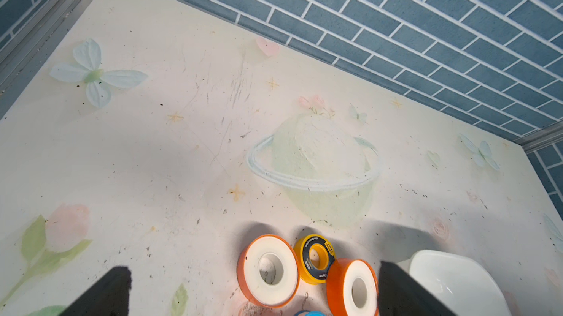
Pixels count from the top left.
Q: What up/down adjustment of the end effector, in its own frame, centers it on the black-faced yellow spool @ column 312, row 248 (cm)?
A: Down 21.5 cm.
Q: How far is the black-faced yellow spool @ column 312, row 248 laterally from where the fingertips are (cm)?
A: Right 8.3 cm.
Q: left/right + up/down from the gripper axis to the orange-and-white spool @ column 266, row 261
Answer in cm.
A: Right 1.9 cm, down 20.8 cm.
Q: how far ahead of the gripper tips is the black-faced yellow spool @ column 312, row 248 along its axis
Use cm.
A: 17.9 cm.
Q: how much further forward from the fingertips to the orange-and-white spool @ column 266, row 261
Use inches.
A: 6.1 in.
